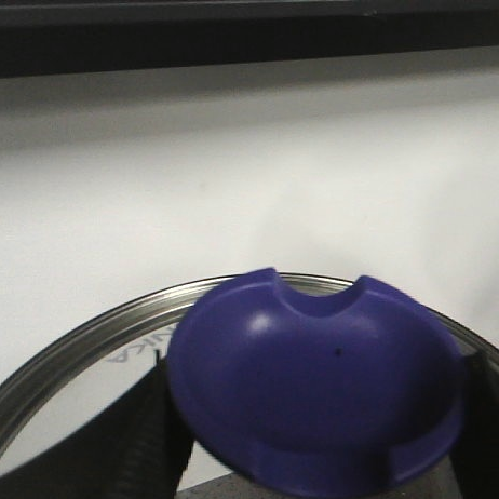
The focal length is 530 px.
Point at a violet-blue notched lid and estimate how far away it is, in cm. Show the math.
Pixel: (327, 396)
Edges: (168, 373), (461, 396)
Size in pixels = √((461 − 168)² + (396 − 373)²) = 294 px
Physical size ≈ 5.6 cm
Distance from the camera = focal length × physical size / size in pixels = 530 × 5.6 / 294 = 10.1 cm
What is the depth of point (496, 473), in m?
0.09
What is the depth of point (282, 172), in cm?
30.5
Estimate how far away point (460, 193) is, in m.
0.37
